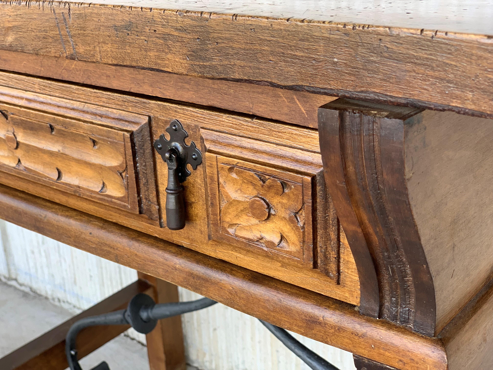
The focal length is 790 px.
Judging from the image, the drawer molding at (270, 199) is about 5.3 inches long.
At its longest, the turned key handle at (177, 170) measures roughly 3.3 inches.
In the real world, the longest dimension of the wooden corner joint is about 5.9 inches.
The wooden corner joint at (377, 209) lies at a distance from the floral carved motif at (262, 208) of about 3.9 inches.
